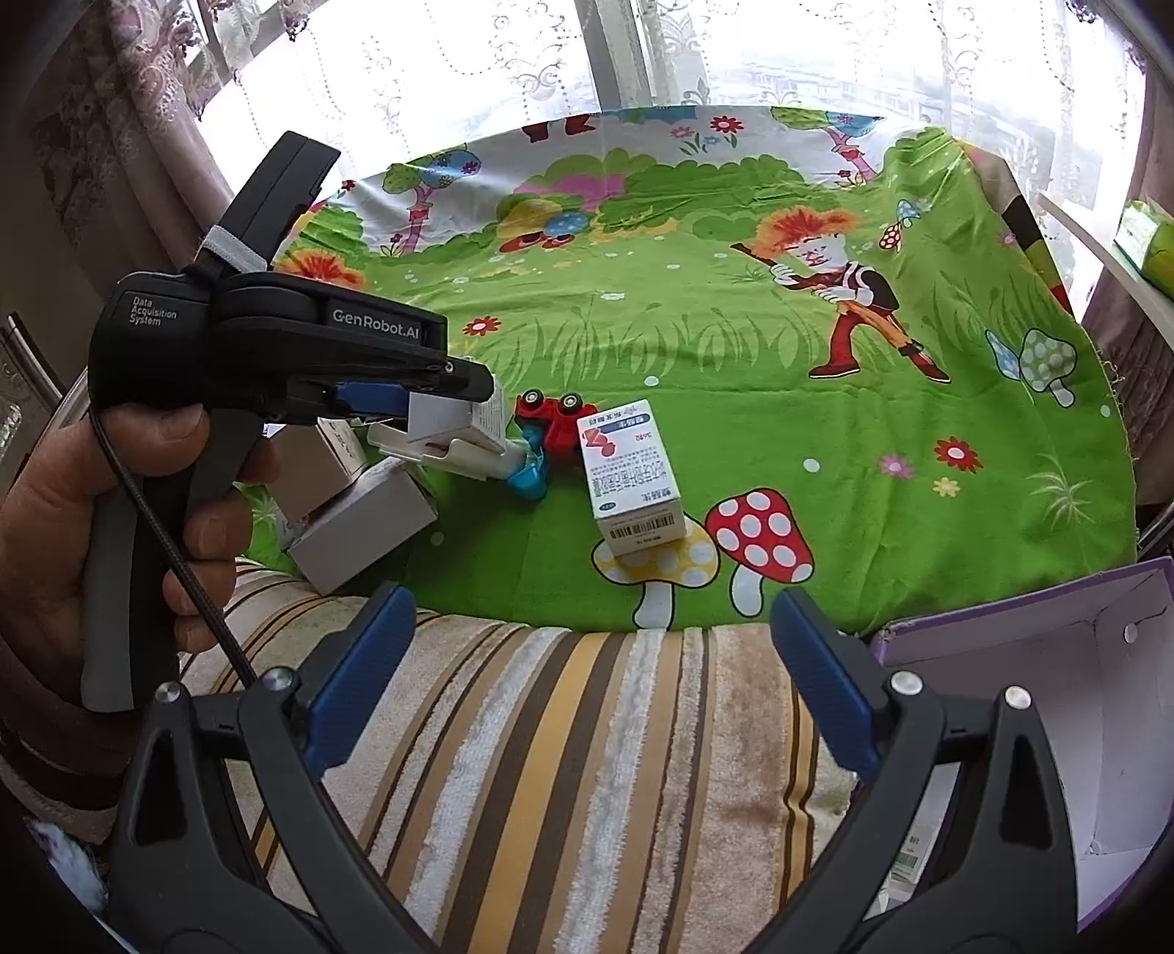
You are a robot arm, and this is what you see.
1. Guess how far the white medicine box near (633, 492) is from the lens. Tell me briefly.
The white medicine box near (633, 492) lies at roughly 0.210 metres from the camera.
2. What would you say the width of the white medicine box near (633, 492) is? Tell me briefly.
The width of the white medicine box near (633, 492) is 0.041 metres.
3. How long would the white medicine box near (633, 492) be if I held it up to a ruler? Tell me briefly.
End to end, the white medicine box near (633, 492) spans about 0.075 metres.
